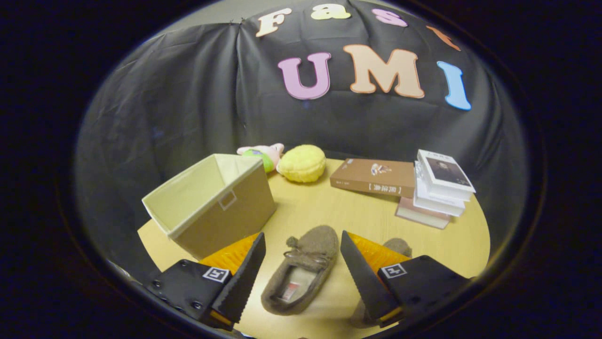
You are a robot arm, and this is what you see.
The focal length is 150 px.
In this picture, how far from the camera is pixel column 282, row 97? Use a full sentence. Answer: In camera coordinates, pixel column 282, row 97 has a depth of 29.4 in.
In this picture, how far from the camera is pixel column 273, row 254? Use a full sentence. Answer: In camera coordinates, pixel column 273, row 254 has a depth of 11.5 in.
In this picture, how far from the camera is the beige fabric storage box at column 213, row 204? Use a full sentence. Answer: In camera coordinates, the beige fabric storage box at column 213, row 204 has a depth of 8.5 in.
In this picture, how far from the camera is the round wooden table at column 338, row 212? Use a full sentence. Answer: In camera coordinates, the round wooden table at column 338, row 212 has a depth of 15.3 in.
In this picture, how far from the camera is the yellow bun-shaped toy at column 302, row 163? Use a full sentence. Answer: In camera coordinates, the yellow bun-shaped toy at column 302, row 163 has a depth of 18.9 in.
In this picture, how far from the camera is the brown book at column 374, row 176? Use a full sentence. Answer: In camera coordinates, the brown book at column 374, row 176 has a depth of 16.8 in.
